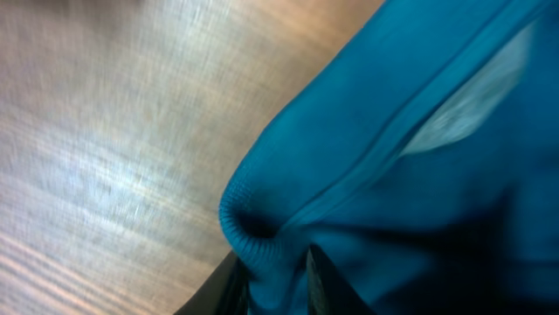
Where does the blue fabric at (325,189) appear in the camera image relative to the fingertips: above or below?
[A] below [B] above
B
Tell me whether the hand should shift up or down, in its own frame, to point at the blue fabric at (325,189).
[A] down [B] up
B
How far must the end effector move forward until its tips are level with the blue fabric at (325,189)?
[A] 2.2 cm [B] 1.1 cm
B
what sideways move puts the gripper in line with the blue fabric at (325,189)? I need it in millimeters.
16 mm right
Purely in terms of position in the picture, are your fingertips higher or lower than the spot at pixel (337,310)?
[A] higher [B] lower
A
